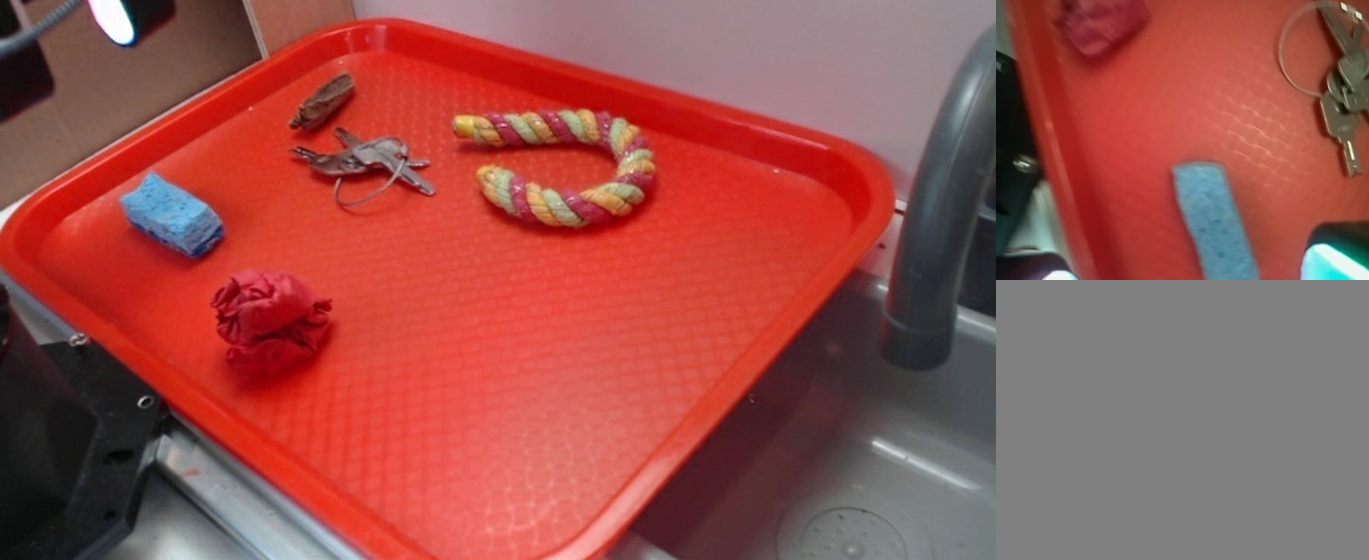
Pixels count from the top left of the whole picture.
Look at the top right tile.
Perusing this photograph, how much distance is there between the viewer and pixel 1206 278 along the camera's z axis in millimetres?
147

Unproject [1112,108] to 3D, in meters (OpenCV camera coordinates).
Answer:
(-0.041, -0.018, 0.174)

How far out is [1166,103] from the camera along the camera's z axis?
6.81 inches

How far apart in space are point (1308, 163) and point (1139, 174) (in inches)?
3.88

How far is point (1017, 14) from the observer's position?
0.172 meters

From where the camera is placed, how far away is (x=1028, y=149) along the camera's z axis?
0.548 ft

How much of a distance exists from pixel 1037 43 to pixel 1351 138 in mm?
190

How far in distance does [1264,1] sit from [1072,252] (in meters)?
0.182

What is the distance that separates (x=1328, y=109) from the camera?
0.164 m

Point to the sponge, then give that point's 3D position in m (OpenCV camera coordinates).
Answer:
(1215, 224), at (0.017, 0.043, 0.146)

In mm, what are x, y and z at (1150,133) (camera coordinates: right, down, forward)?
(-19, -4, 172)

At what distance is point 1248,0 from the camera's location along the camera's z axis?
17.5 cm

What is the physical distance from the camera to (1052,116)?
0.168 m

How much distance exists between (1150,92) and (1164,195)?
0.199 feet

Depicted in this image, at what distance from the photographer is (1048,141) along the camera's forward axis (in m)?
0.164
